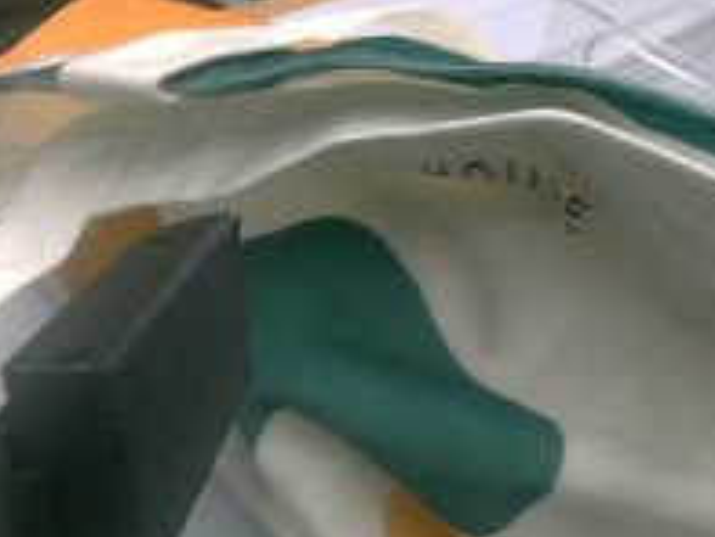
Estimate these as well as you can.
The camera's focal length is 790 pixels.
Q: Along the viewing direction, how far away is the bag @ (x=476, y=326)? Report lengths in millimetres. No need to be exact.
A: 195 millimetres.
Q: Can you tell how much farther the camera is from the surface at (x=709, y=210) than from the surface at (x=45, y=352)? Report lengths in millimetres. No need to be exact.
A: 50 millimetres.
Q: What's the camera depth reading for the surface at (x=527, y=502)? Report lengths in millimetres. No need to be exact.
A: 170 millimetres.
